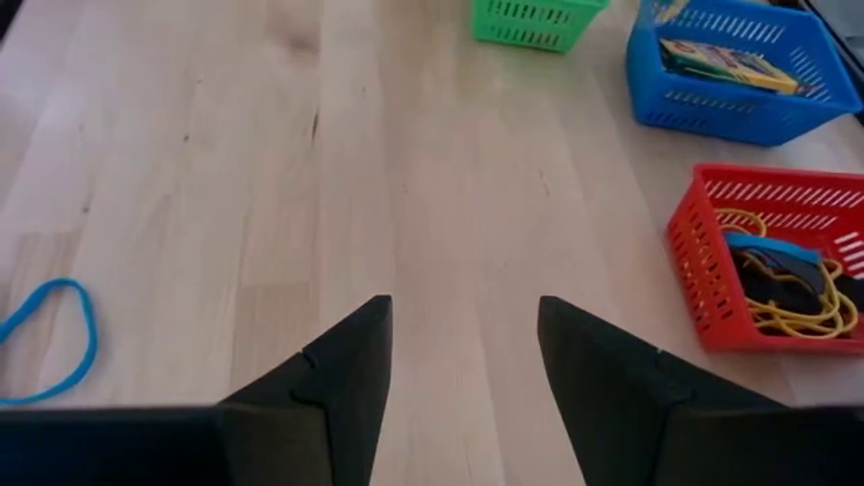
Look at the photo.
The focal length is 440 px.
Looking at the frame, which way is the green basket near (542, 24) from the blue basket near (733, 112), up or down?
Up
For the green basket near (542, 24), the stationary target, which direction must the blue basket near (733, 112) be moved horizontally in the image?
Left
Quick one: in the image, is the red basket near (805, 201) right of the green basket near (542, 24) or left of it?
Right
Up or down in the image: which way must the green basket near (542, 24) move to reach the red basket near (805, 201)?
Down
